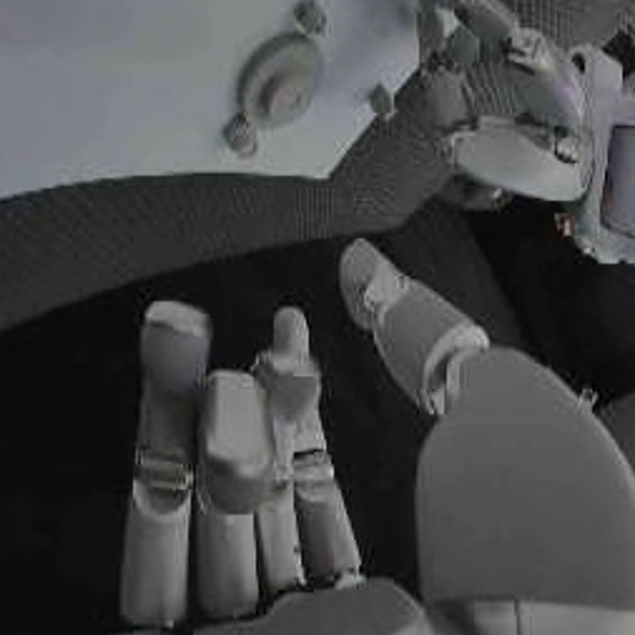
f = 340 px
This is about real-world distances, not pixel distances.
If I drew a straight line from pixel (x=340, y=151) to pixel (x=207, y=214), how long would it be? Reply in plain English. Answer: Pixel (x=340, y=151) and pixel (x=207, y=214) are 0.151 m apart.
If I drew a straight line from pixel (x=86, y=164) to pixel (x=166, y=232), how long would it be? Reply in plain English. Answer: Pixel (x=86, y=164) and pixel (x=166, y=232) are 0.110 m apart.
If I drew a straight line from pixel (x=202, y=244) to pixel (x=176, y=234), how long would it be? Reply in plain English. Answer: Pixel (x=202, y=244) and pixel (x=176, y=234) are 0.044 m apart.
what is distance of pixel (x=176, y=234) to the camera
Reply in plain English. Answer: Relative to the camera, pixel (x=176, y=234) sits at a depth of 0.287 m.
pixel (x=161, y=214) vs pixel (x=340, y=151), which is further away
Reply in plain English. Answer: Between pixel (x=161, y=214) and pixel (x=340, y=151), the greater distance from the camera belongs to pixel (x=340, y=151).
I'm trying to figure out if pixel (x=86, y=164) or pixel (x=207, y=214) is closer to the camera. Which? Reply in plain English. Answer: Of pixel (x=86, y=164) and pixel (x=207, y=214), the one in front from the camera's view is pixel (x=86, y=164).
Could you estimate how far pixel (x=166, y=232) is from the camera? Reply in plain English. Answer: Pixel (x=166, y=232) has a depth from the camera of 0.274 m.
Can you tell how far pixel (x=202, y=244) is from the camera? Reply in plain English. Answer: The estimated depth of pixel (x=202, y=244) from the camera is 0.330 m.
